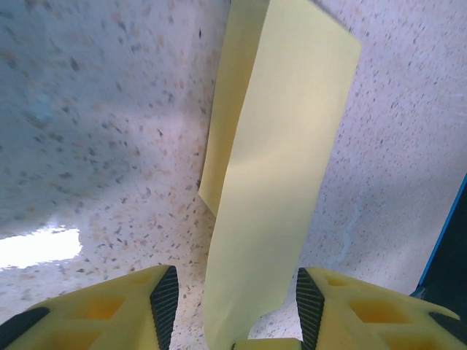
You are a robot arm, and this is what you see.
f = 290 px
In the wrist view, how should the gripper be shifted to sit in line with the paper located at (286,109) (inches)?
right 1.0 inches and up 1.4 inches
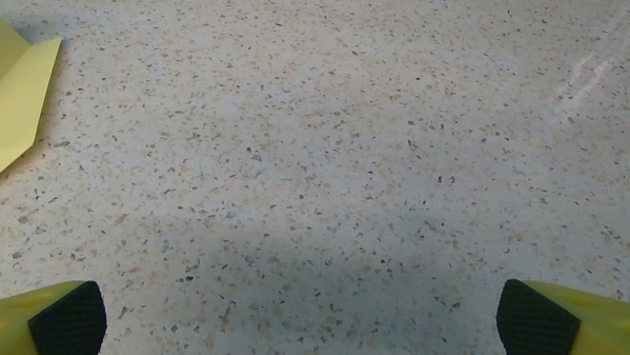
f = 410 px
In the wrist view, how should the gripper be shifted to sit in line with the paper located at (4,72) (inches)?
left 6.8 inches and up 0.3 inches
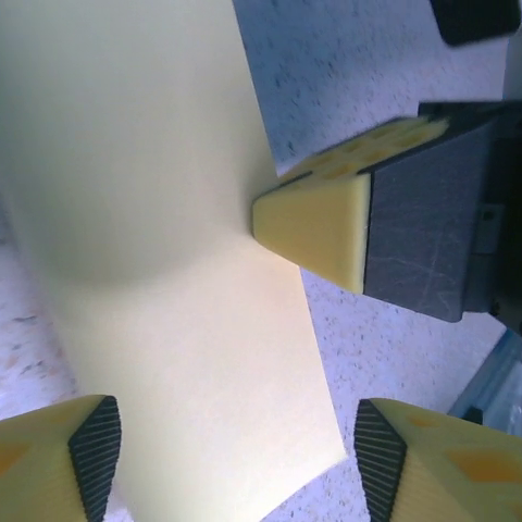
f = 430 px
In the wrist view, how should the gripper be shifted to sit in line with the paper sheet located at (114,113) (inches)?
left 1.3 inches and up 2.2 inches
